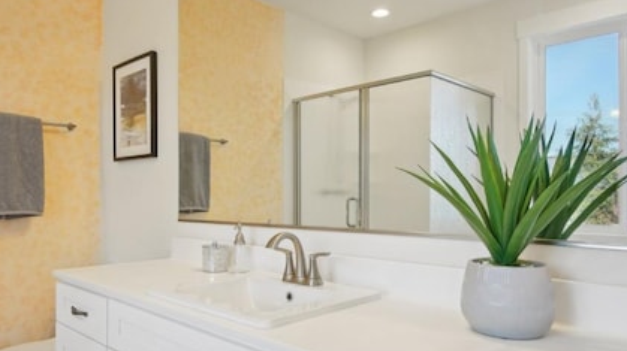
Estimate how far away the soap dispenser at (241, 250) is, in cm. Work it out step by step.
Edge pixels: (240, 223), (239, 272)
Physical size ≈ 17.9 cm
Size in pixels = √((240 - 239)² + (272 - 223)²) = 49 px
Focal length ≈ 460 px
Depth = focal length · physical size / size in pixels = 460 · 17.9 / 49 = 168.0 cm
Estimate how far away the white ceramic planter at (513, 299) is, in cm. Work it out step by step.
Edge pixels: (460, 299), (555, 299)
Physical size ≈ 18.0 cm
Size in pixels = 555 - 460 = 95 px
Depth = focal length · physical size / size in pixels = 460 · 18.0 / 95 = 87.2 cm
